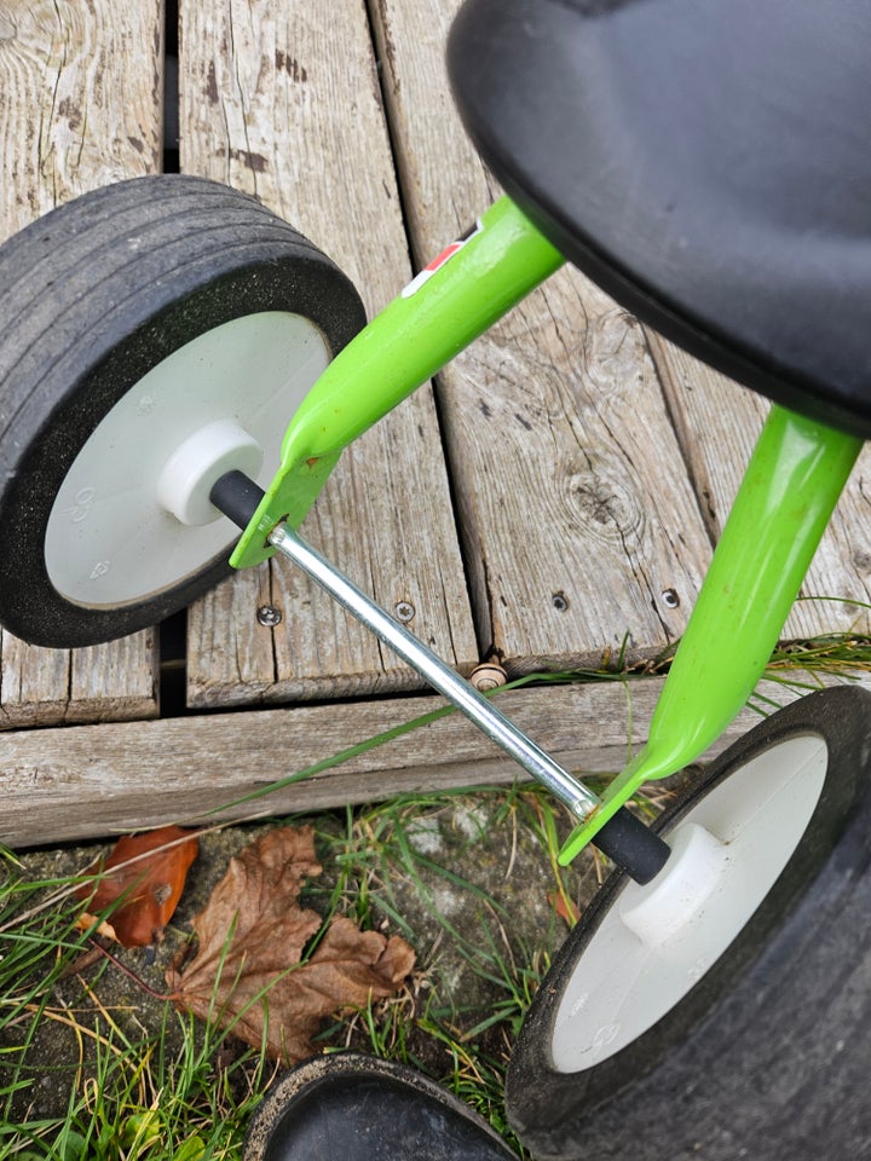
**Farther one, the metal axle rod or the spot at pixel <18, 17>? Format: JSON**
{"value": "spot at pixel <18, 17>"}

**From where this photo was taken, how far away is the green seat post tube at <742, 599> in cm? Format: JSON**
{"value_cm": 44}

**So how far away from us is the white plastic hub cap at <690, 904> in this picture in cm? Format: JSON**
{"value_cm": 47}

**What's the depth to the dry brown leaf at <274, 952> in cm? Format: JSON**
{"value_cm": 63}

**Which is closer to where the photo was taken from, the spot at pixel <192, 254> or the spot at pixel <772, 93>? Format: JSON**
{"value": "spot at pixel <772, 93>"}

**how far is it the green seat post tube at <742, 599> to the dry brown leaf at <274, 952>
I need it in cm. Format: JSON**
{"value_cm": 31}

